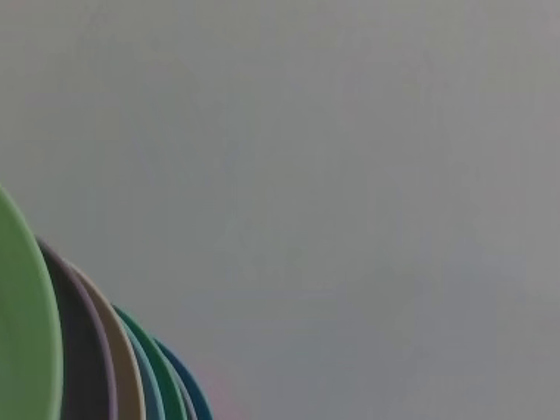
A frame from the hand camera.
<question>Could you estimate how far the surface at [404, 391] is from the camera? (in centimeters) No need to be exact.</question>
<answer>About 52 centimeters.</answer>
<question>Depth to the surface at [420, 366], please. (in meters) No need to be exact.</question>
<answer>Estimated at 0.52 meters.</answer>
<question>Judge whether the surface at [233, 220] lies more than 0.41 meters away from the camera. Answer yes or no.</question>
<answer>Yes</answer>
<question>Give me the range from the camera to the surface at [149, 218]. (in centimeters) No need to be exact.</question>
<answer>About 58 centimeters.</answer>
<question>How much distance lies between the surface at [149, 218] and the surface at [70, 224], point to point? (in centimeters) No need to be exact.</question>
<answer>Roughly 6 centimeters in a straight line.</answer>
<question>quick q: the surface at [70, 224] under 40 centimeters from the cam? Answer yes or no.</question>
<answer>No</answer>
